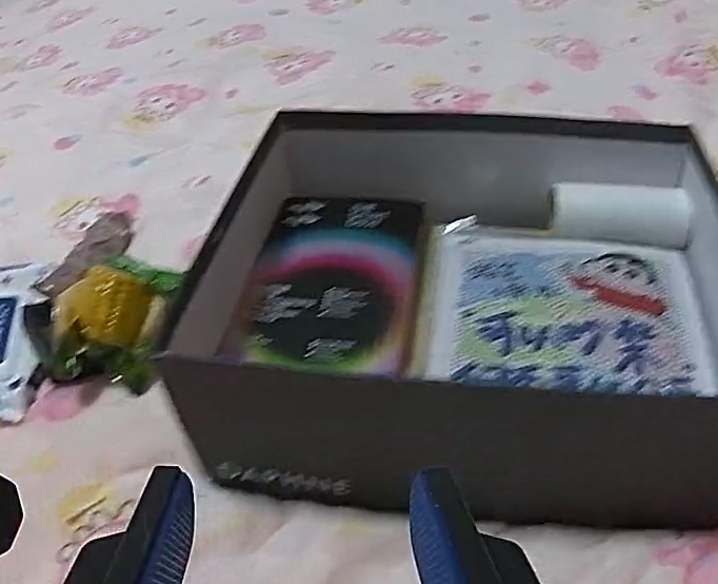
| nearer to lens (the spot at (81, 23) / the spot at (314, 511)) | The spot at (314, 511) |
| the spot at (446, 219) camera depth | 18.7in |
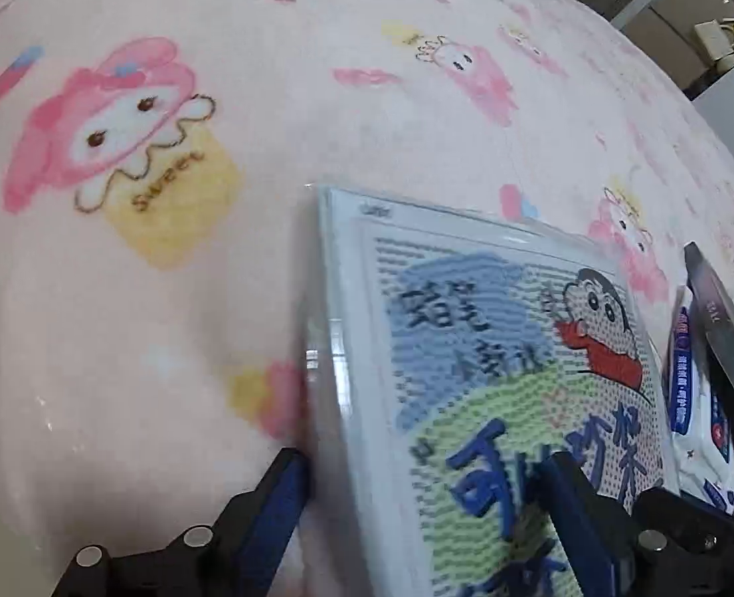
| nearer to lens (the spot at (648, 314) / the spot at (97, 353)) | The spot at (97, 353) |
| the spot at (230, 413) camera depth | 3.5in |
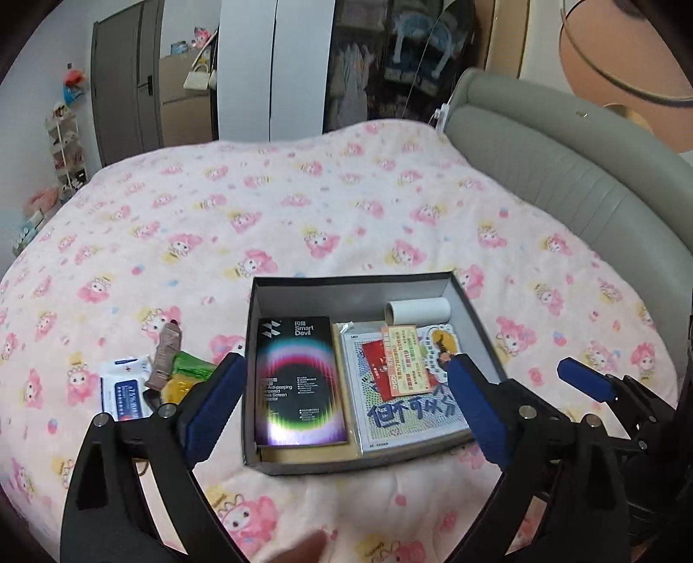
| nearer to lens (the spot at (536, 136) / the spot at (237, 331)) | The spot at (237, 331) |
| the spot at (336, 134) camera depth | 39.6in |
